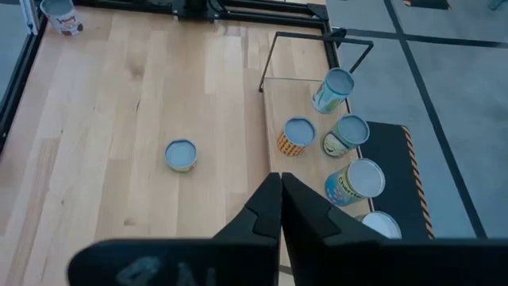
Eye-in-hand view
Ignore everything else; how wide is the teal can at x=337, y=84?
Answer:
roughly 2.3 in
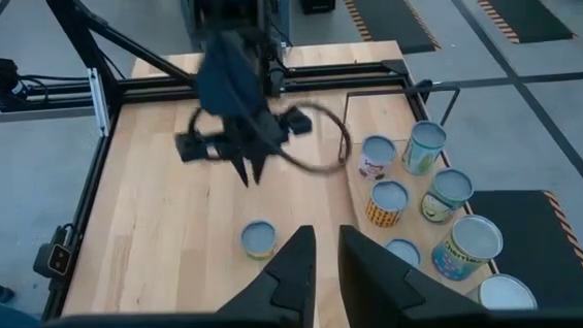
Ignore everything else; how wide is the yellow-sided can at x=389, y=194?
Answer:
roughly 2.2 in
